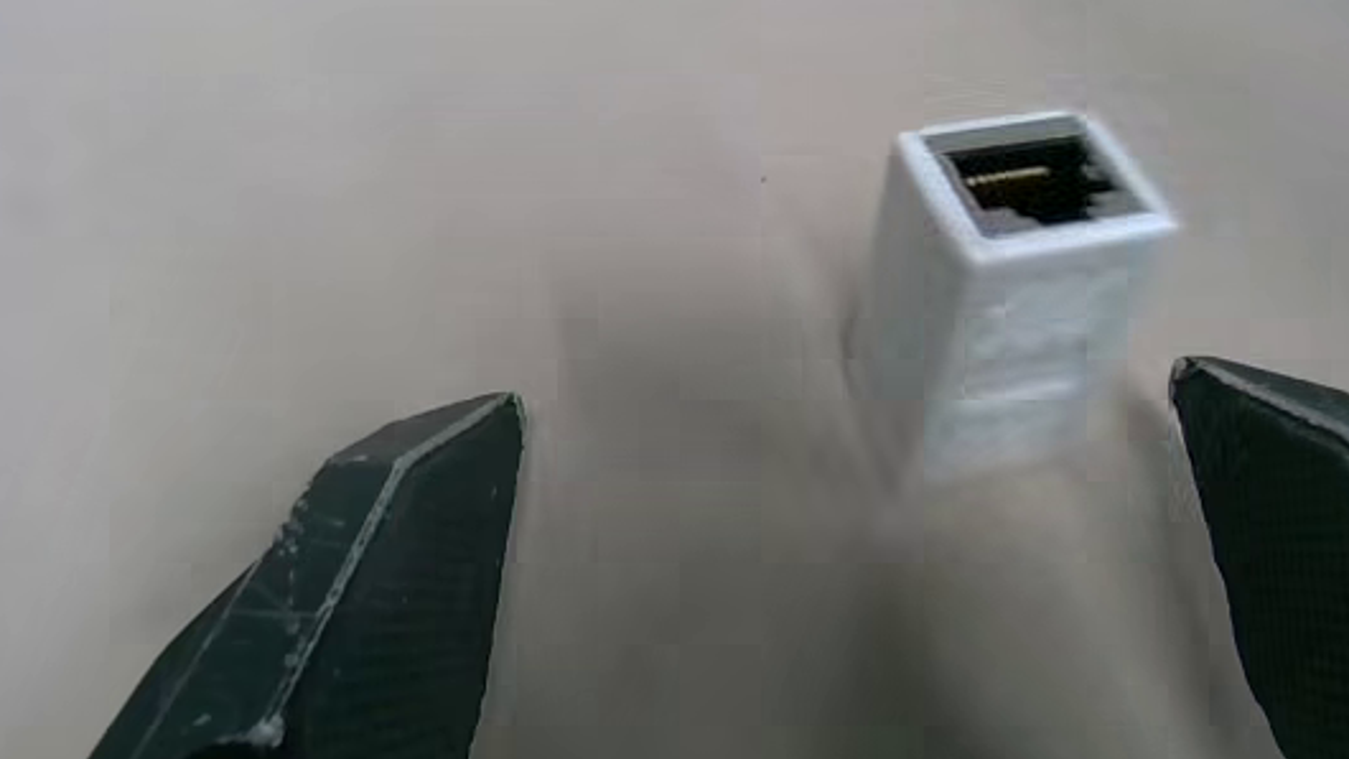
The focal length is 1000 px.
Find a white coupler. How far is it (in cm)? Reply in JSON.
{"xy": [1016, 291], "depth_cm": 9.1}
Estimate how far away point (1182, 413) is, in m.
0.10
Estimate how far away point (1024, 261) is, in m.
0.09
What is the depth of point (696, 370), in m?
0.11
